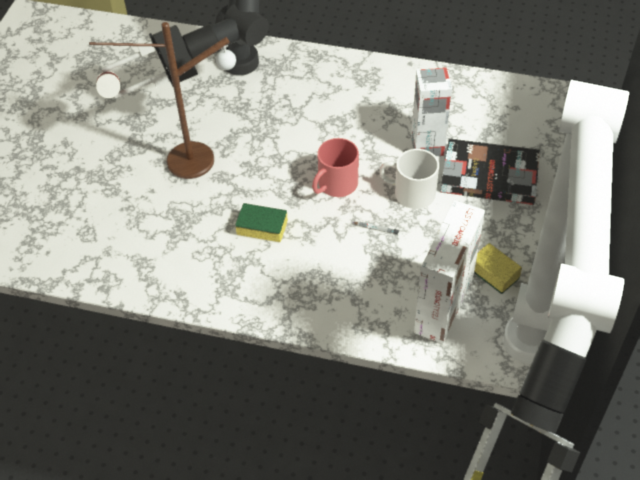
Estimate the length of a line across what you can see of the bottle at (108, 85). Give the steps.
Real size: about 5.3 cm
Edges: (108, 71), (108, 97)
Apparent size = 97 - 71 = 26 px
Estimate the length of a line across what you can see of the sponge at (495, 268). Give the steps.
Real size: about 6.5 cm
Edges: (486, 281), (506, 255)
Apparent size = sqrt((506 - 486)^2 + (281 - 255)^2) = 33 px
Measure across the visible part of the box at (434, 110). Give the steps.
Real size: about 7.2 cm
Edges: (413, 109), (448, 112)
Apparent size = sqrt((448 - 413)^2 + (112 - 109)^2) = 35 px
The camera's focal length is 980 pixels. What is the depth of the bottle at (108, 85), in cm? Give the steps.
Distance from the camera = focal length * real size / apparent size = 980 * 5.3 / 26 = 199.8 cm
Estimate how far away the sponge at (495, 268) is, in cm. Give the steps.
Distance from the camera = focal length * real size / apparent size = 980 * 6.5 / 33 = 193.0 cm
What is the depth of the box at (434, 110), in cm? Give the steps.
Distance from the camera = focal length * real size / apparent size = 980 * 7.2 / 35 = 201.6 cm
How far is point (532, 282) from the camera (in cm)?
166.3
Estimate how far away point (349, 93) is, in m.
2.249
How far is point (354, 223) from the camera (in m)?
2.011
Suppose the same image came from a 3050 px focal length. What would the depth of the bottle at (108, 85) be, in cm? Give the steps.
Distance from the camera = focal length * real size / apparent size = 3050 * 5.3 / 26 = 621.7 cm
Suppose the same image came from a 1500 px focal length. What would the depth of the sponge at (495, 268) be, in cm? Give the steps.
Distance from the camera = focal length * real size / apparent size = 1500 * 6.5 / 33 = 295.5 cm
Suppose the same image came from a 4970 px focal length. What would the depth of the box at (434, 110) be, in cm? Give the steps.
Distance from the camera = focal length * real size / apparent size = 4970 * 7.2 / 35 = 1022.4 cm
